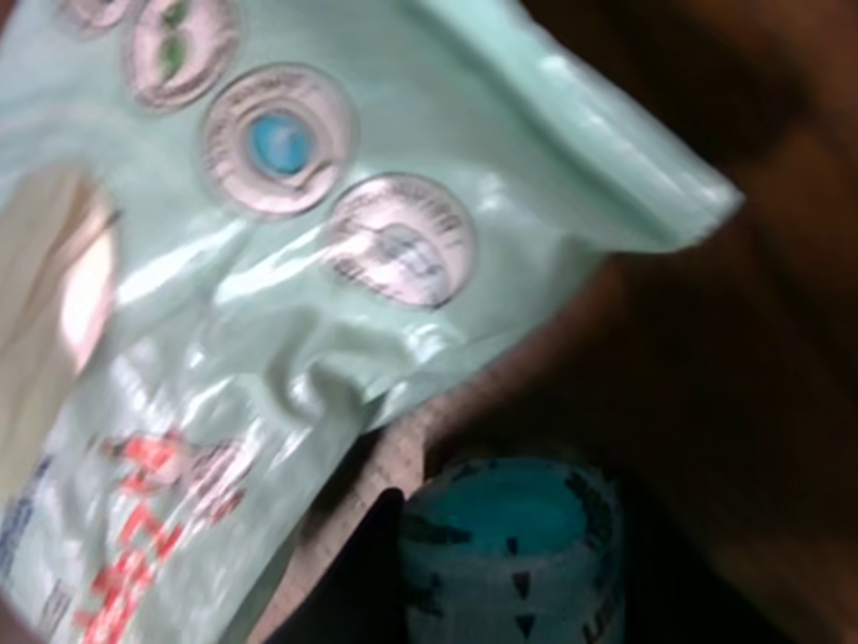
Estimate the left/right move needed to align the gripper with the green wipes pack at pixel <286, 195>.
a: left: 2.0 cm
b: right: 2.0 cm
a: left: 2.0 cm
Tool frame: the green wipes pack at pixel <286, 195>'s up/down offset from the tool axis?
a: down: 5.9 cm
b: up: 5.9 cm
b: up: 5.9 cm
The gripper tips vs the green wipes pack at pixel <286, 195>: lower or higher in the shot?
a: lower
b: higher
a: lower
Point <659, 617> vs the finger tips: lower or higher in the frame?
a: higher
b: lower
b: lower
